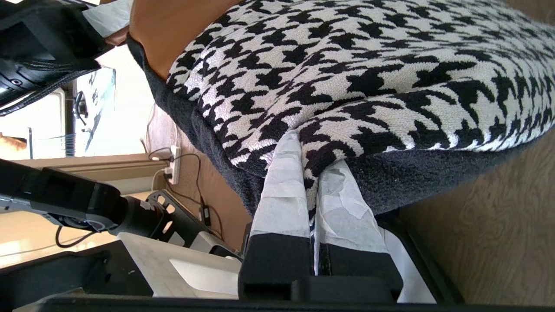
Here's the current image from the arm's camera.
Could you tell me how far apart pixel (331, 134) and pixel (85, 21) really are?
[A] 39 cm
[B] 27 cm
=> [B]
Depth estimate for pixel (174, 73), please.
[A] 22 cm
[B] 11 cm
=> [A]
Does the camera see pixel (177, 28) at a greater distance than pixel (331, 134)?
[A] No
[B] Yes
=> [B]
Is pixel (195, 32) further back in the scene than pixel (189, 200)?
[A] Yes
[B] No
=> [B]
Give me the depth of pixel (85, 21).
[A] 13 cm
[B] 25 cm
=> [B]
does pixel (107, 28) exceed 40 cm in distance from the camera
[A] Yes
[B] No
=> [B]
